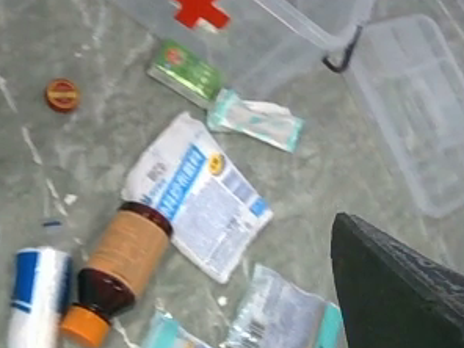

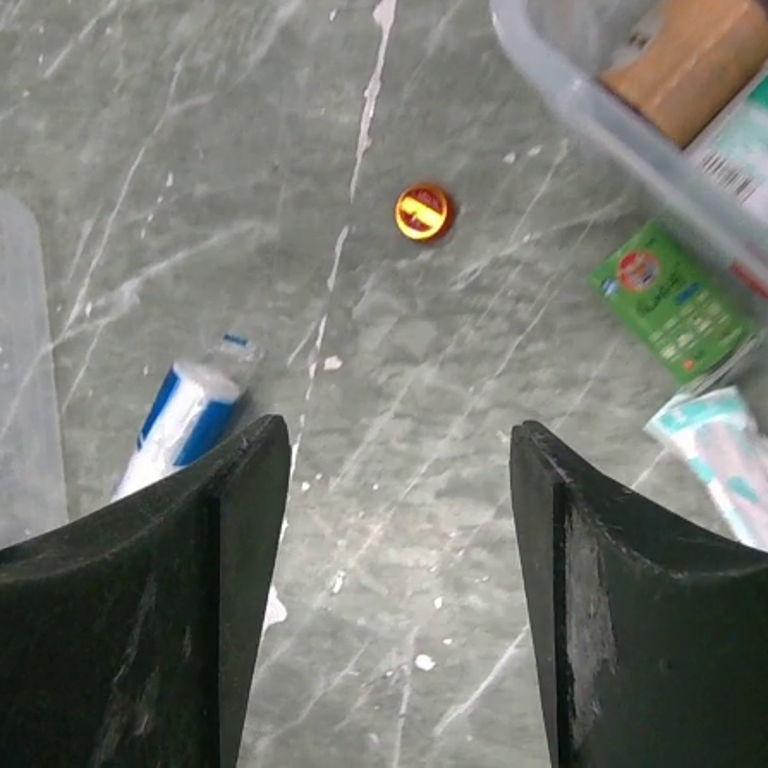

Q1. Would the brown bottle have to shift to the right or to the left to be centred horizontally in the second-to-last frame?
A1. right

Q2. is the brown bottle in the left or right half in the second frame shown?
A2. right

